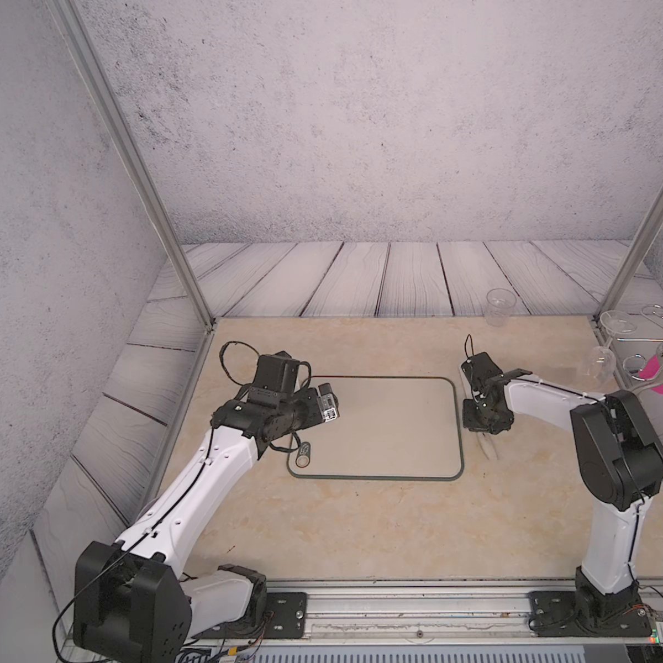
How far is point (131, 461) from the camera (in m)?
0.906
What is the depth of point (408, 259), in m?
1.124
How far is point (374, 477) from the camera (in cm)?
91.4
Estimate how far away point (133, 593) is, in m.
0.387
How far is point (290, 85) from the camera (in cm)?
81.6
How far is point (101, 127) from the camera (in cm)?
82.7
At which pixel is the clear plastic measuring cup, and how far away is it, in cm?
(500, 301), 122.1 cm
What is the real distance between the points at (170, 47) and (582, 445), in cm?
96.6
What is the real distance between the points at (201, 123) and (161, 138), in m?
0.102
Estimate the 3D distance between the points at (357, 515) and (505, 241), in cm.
75.7
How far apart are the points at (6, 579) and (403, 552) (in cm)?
62.7
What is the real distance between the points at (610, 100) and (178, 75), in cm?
84.9
